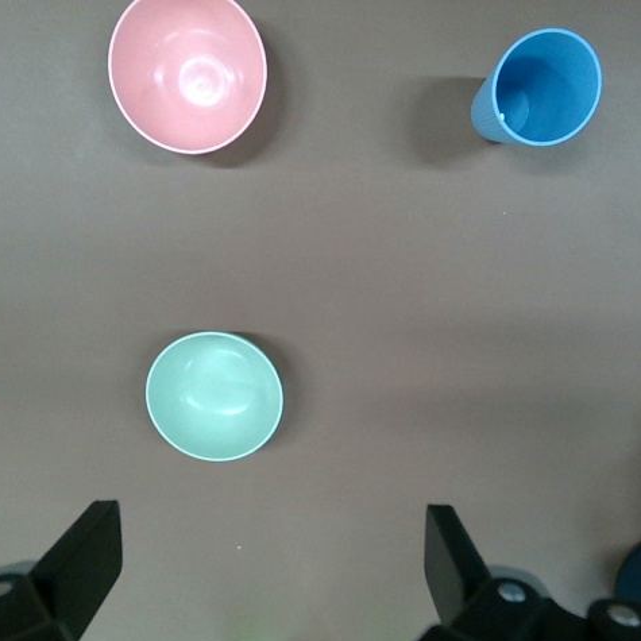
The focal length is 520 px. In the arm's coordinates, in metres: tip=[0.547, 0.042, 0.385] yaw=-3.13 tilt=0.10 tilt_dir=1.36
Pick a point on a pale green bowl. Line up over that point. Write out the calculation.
Pale green bowl: at (215, 387)
Going straight down, the gripper lands at: (306, 305)
Error right in the picture: about -0.099 m
Error up in the picture: about -0.090 m
Picture right, in the arm's axes = (cos(yaw), sin(yaw)) = (cos(-3.13), sin(-3.13)) = (-1.000, -0.012)
Picture up, in the arm's axes = (-sin(yaw), cos(yaw)) = (0.012, -1.000)
Move = error right * picture right + error up * picture up = -0.099 * (-1.000, -0.012) + (-0.090) * (0.012, -1.000) = (0.098, 0.091) m
Target = tip + move = (0.547, 0.042) + (0.098, 0.091) = (0.645, 0.133) m
Length of the move = sqrt(0.098^2 + 0.091^2) = 0.134 m
Already lined up (within 0.02 m)? 0.134 >= 0.02, so no
